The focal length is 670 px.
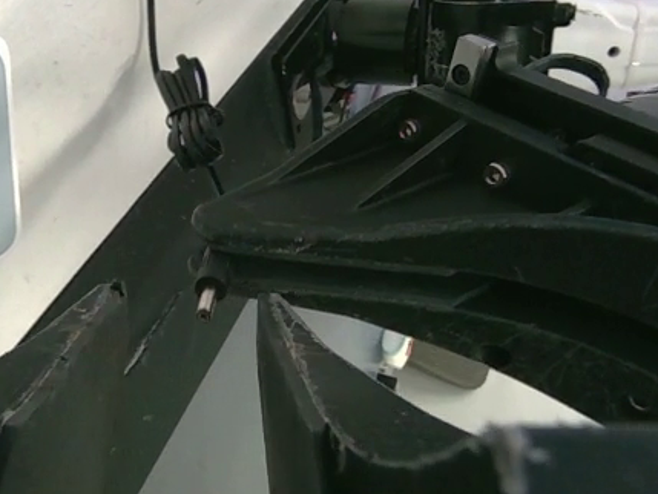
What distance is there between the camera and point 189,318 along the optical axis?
0.36 metres

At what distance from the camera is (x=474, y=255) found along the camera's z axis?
16.4cm

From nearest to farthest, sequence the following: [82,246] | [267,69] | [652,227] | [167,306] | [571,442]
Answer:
1. [571,442]
2. [652,227]
3. [82,246]
4. [167,306]
5. [267,69]

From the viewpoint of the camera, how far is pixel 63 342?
10.1 centimetres

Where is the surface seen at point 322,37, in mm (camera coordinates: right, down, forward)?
(-5, -147, 467)

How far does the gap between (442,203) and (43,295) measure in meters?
0.16

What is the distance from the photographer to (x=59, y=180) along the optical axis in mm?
246

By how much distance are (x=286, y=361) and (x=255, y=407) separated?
36.7cm

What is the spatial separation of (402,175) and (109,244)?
6.22 inches

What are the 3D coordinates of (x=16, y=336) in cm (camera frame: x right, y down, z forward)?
(-11.8, 3.4, 23.7)

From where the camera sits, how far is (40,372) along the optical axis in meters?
0.09

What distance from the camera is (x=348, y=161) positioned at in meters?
0.19

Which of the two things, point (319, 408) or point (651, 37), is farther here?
point (651, 37)

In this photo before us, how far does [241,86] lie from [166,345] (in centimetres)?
15.3

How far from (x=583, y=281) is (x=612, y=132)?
0.04 m

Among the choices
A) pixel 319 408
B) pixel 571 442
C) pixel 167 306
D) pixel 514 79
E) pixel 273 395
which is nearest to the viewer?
pixel 571 442

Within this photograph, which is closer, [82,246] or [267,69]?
[82,246]

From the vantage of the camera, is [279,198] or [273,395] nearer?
[273,395]

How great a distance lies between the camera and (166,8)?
11.70 inches

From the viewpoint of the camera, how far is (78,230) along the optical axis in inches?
10.34

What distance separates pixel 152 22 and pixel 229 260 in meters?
0.16

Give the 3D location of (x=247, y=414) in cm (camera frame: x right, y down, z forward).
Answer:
(-5.6, 11.2, 44.6)

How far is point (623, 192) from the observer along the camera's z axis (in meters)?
0.16
